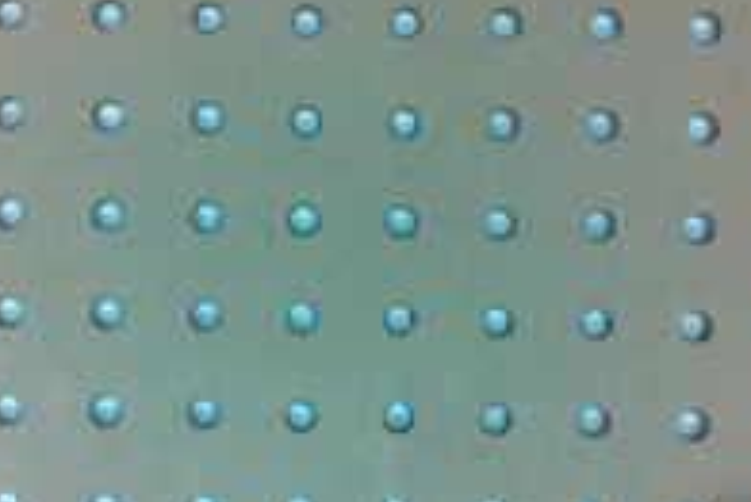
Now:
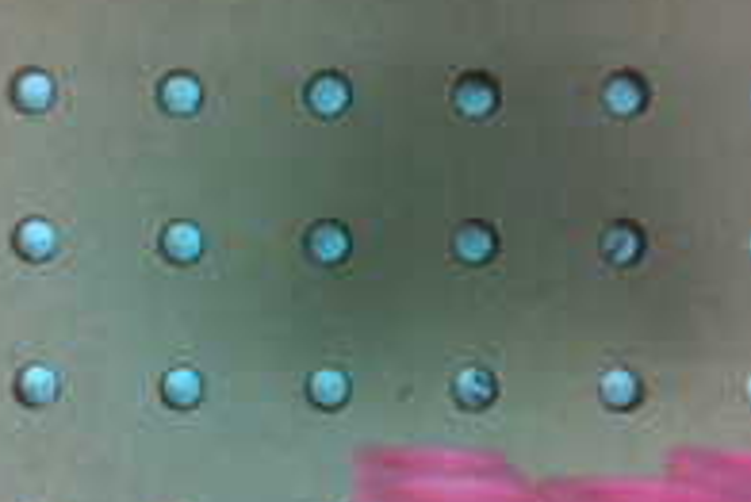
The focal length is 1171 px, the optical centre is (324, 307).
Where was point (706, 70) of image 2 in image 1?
[254, 496]
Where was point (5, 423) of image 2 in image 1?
out of view
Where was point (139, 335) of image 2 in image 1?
out of view
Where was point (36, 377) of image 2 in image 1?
out of view
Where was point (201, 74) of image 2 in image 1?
out of view
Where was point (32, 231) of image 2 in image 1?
out of view
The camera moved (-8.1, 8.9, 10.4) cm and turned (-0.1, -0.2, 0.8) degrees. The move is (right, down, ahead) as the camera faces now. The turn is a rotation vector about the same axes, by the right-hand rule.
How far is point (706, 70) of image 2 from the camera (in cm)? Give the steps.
Match in image 1: (254, 496)
Lens distortion: small
Without the rotation = (254, 496) rotated by (0.1, 0.2, -0.8) degrees = (261, 495)
Shift in x = 261 - 706 = -445 px
Pixels from centre = 261 - 324 = -63 px
Depth = (focal length * move right - pixels from centre * move ahead) / shift = (1171 * (-8.1) - (-63) * 10.4) / (-445) = (-9485.1 - (-655.2)) / (-445) = -8829.9 / (-445) = 19.8 cm
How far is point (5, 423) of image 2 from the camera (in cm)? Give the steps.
Match in image 1: out of view, so can't triangulate
Estimated depth ≈ 20.3 cm
